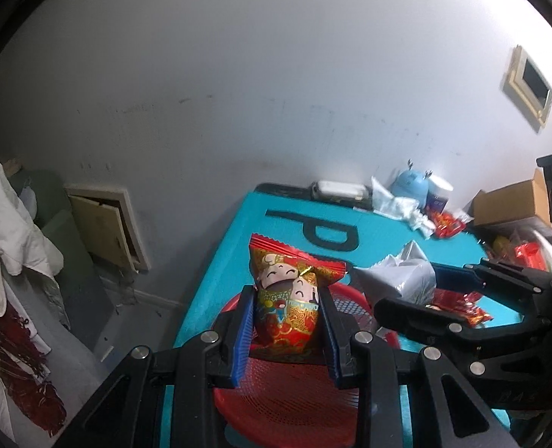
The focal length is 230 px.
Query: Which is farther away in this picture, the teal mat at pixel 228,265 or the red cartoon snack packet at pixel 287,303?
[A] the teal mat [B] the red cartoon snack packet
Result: A
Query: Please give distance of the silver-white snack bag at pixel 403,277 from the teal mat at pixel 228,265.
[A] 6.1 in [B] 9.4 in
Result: B
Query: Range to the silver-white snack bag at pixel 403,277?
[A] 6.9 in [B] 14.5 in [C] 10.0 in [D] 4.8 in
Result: D
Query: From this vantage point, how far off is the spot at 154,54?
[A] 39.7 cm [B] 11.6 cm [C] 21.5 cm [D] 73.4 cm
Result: A
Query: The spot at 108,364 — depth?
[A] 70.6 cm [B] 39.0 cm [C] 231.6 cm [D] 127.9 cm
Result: A
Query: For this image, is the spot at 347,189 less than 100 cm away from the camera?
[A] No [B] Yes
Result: B
